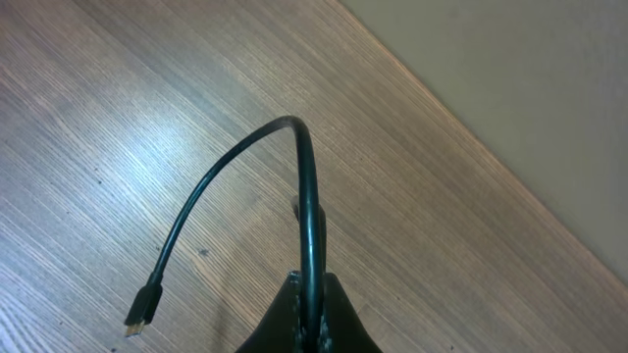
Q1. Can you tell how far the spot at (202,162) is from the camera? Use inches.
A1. approximately 13.7 inches

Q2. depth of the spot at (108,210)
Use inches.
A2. approximately 12.2 inches

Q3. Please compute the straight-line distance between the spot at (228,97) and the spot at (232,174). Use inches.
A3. approximately 3.7 inches

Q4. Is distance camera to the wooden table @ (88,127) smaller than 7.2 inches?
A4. no

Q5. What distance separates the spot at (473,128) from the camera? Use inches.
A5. approximately 17.8 inches

